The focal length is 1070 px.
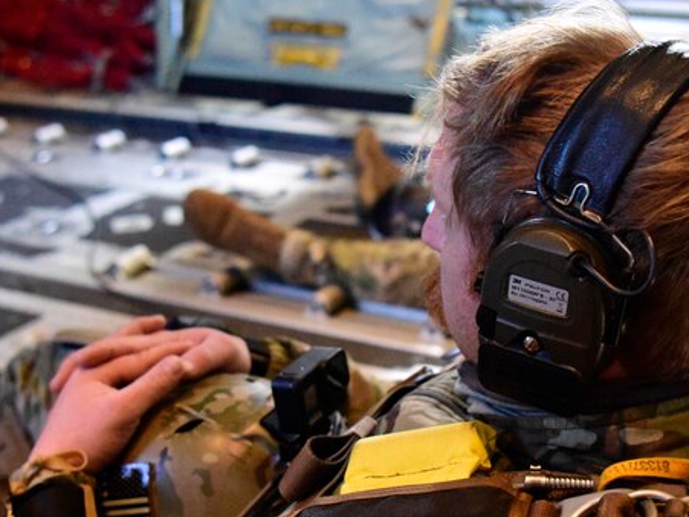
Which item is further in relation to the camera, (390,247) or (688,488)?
(390,247)

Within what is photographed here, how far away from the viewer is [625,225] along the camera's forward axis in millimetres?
1099

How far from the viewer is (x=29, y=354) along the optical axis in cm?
229

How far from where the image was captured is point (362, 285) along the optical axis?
395 centimetres

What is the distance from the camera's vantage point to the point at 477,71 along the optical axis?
1.26 m

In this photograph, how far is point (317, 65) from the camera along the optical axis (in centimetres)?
718

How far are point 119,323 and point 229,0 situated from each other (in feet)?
13.1

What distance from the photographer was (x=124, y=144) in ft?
20.5

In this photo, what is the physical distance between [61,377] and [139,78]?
19.0 ft

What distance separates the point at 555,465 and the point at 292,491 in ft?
1.20

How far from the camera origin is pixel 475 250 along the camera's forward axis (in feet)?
4.07

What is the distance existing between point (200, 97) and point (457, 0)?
1.77 meters

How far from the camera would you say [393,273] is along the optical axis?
12.6 ft

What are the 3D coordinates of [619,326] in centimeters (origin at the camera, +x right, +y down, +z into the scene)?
(29, 7, 111)

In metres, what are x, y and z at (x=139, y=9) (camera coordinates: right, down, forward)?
(-1.42, -1.73, 7.67)

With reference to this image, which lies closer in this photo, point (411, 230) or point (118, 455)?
point (118, 455)

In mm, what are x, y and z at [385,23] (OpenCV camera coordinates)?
(274, -1518, 7031)

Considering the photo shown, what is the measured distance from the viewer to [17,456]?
2.32 metres

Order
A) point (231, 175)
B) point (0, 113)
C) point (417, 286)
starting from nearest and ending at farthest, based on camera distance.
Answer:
point (417, 286)
point (231, 175)
point (0, 113)

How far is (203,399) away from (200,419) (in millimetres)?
64

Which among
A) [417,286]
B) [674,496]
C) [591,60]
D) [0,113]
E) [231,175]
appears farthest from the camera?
[0,113]

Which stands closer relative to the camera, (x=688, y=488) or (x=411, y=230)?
(x=688, y=488)

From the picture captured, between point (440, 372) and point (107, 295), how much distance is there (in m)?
2.97
